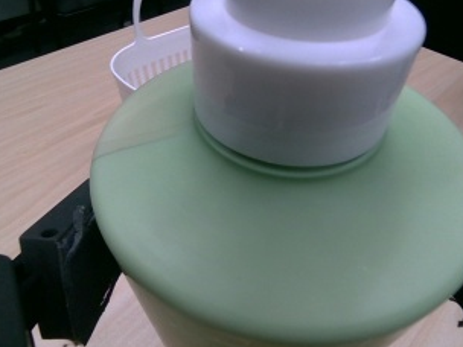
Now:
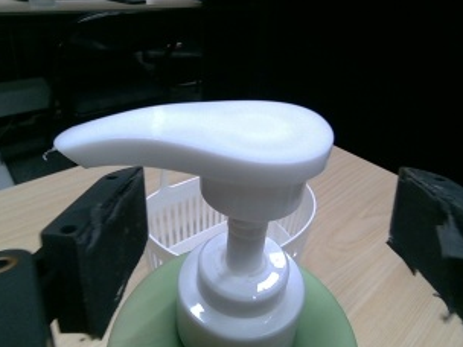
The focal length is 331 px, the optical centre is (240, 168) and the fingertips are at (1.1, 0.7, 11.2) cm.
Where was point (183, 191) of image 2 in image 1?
[165, 45]
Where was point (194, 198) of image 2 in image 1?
[178, 54]
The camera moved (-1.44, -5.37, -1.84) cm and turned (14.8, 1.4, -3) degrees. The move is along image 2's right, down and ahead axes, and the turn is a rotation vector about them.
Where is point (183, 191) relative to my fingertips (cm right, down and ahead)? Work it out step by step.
Same point in image 1: (165, 45)
Lens distortion: small
With the camera's turn undone = (165, 45) rotated by (-14.8, -1.4, 3) degrees = (165, 132)
Parallax in y = 132 − 191 = -59 px
Pixels from centre = 132 − 168 = -36 px
Depth = (focal length × move down − pixels from centre × move ahead) ÷ parallax = (331 × (-5.37) − (-36) × (-1.84)) ÷ (-59) = (-1777.47 − 66.24) ÷ (-59) = -1843.71 ÷ (-59) = 31.2 cm
Right of the camera = (x − centre x) × depth ÷ focal length = (183 − 240) × 31.2 ÷ 331 = -5.4 cm
Down from the camera = (y − centre y) × depth ÷ focal length = (191 − 168) × 31.2 ÷ 331 = 2.2 cm
From the fingertips = (right, down, depth) − fingertips = (-5.4, 2.2, 31.2) − (1.1, 0.7, 11.2) = (-6.5, 1.5, 20.0) cm
If I closed now, would that point be between the fingertips? no
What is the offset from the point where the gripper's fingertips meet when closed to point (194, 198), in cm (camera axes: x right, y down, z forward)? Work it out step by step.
Same point in image 1: (178, 54)
Lens distortion: small
With the camera's turn undone = (178, 54) rotated by (-14.8, -1.4, 3) degrees = (177, 140)
Parallax in y = 140 − 198 = -58 px
Pixels from centre = 140 − 168 = -28 px
Depth = (focal length × move down − pixels from centre × move ahead) ÷ parallax = (331 × (-5.37) − (-28) × (-1.84)) ÷ (-58) = (-1777.47 − 51.52) ÷ (-58) = -1828.99 ÷ (-58) = 31.5 cm
Right of the camera = (x − centre x) × depth ÷ focal length = (194 − 240) × 31.5 ÷ 331 = -4.4 cm
Down from the camera = (y − centre y) × depth ÷ focal length = (198 − 168) × 31.5 ÷ 331 = 2.9 cm
From the fingertips = (right, down, depth) − fingertips = (-4.4, 2.9, 31.5) − (1.1, 0.7, 11.2) = (-5.5, 2.2, 20.3) cm
If I closed now, would that point be between the fingertips? no
